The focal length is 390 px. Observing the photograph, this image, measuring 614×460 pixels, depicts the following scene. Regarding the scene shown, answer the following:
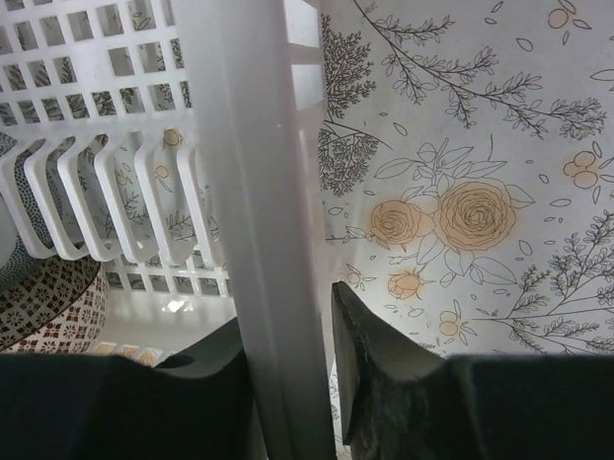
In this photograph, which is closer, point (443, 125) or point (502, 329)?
point (443, 125)

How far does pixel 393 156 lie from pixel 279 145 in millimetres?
148

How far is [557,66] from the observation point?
16.6 centimetres

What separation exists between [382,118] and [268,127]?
5.72 inches

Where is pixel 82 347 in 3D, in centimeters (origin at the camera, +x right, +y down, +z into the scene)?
(-13.5, 7.1, 23.0)

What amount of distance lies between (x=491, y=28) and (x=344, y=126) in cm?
7.8

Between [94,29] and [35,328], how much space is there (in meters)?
0.17

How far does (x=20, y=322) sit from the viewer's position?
21.4 cm

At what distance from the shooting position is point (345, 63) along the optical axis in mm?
190

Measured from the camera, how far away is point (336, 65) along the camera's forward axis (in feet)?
0.63

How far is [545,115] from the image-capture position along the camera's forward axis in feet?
0.57

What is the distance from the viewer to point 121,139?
225 mm

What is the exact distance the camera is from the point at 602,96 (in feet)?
0.54

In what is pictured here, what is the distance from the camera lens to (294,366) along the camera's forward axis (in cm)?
7.8

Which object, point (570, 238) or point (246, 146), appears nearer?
point (246, 146)

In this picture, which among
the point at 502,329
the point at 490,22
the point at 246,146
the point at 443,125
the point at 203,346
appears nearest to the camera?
the point at 246,146

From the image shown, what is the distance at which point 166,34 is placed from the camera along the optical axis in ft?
0.65

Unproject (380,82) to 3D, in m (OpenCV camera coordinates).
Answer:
(0.036, -0.072, 0.189)

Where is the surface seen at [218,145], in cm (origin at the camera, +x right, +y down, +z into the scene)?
(-1.5, -1.4, 6.5)

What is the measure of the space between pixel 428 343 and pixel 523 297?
2.44 inches

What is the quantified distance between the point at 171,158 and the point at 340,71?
0.11 meters

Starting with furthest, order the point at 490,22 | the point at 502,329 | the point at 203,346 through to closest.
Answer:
the point at 502,329 > the point at 490,22 > the point at 203,346

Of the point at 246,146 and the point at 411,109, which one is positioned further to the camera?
the point at 411,109
